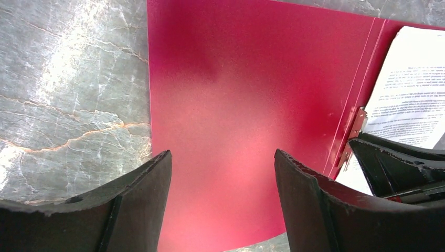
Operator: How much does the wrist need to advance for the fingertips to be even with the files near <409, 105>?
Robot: 157 millimeters ahead.
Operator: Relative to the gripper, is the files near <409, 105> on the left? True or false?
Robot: false
